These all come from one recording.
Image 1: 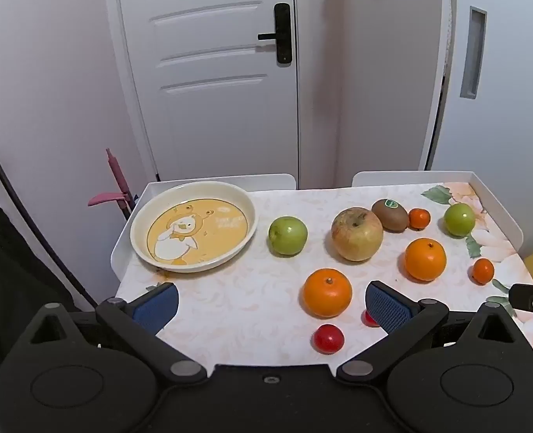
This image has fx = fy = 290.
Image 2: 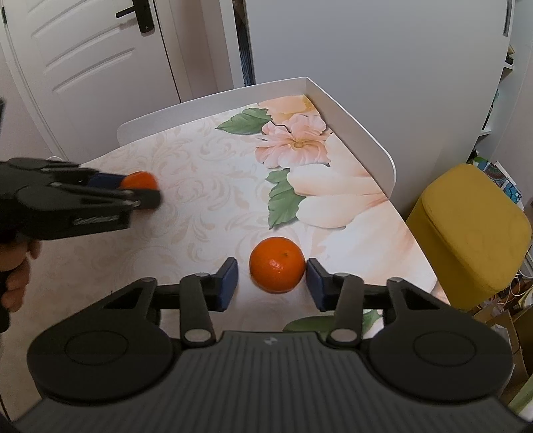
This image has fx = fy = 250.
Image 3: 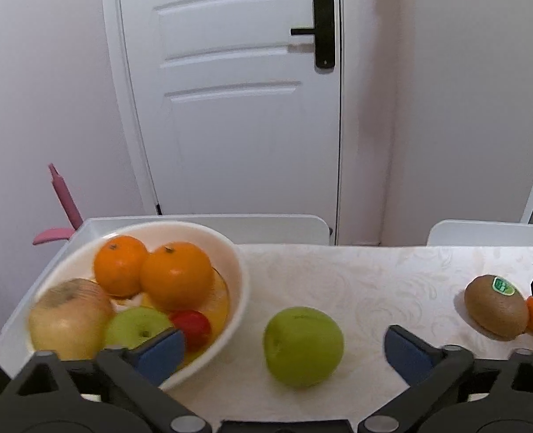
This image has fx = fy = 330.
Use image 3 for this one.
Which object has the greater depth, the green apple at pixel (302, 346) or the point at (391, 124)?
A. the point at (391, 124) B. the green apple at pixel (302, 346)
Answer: A
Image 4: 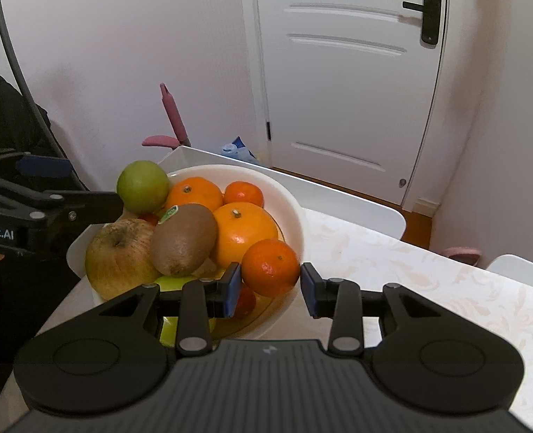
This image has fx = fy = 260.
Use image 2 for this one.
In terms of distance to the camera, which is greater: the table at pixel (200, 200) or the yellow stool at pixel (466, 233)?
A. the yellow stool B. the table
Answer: A
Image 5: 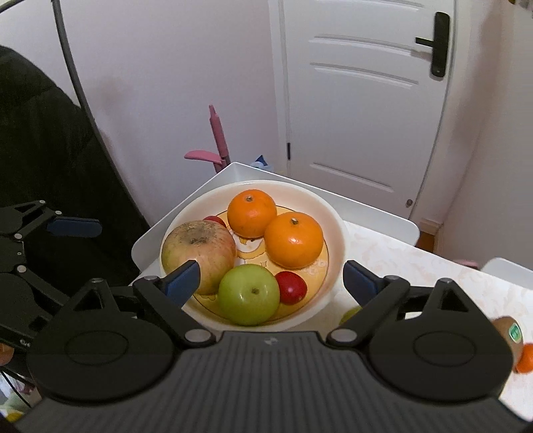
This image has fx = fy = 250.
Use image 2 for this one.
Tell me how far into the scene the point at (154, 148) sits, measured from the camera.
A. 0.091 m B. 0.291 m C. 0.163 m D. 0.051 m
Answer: B
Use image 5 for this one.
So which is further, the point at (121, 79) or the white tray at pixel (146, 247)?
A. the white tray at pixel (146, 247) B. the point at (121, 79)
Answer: B
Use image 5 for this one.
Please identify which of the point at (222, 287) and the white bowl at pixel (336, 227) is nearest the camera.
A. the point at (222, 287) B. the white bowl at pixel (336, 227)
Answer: A
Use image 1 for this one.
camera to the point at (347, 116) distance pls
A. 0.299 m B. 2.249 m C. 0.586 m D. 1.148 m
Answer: D
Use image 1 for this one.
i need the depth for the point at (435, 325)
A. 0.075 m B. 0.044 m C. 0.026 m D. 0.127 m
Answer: A
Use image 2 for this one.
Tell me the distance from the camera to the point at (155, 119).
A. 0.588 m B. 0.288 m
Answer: B
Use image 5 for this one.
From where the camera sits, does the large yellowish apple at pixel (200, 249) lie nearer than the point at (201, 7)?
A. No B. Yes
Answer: B
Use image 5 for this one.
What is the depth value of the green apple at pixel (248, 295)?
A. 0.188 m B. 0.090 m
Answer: A
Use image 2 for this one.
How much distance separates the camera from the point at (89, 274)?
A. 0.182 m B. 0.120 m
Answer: A
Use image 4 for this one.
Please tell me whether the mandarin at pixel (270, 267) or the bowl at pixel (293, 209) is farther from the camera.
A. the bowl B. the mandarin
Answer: A
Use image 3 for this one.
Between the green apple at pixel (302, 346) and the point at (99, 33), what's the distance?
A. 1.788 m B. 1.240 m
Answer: B
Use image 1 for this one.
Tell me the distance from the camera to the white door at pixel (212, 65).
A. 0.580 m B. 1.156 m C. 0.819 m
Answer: B
